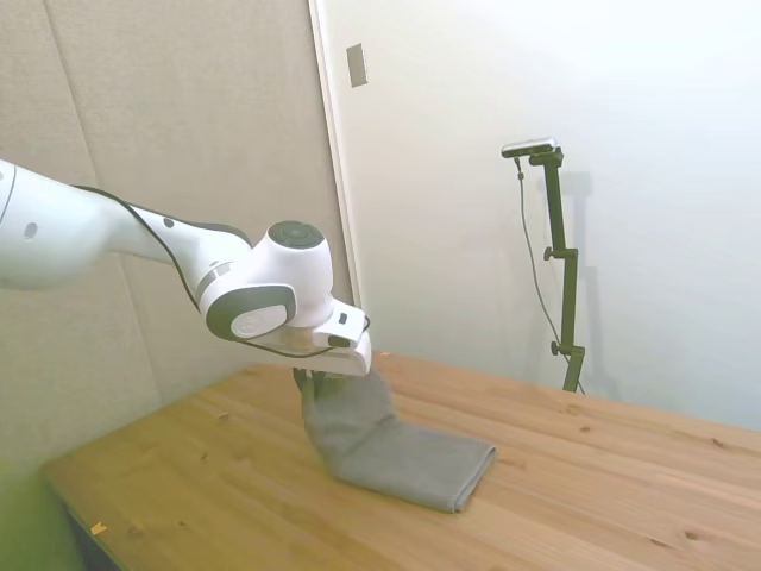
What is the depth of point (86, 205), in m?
0.442
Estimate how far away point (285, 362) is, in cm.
73.4
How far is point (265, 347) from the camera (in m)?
0.719
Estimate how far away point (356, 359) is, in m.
0.708
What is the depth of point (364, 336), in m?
0.709
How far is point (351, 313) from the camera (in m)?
0.698
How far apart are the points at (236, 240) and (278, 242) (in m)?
0.098
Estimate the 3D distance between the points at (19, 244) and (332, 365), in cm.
43.6
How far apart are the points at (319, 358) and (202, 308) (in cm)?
21.1
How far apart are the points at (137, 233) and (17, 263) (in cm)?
16.7
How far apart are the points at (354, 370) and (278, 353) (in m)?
0.121
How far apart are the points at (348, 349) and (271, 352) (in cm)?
12.9
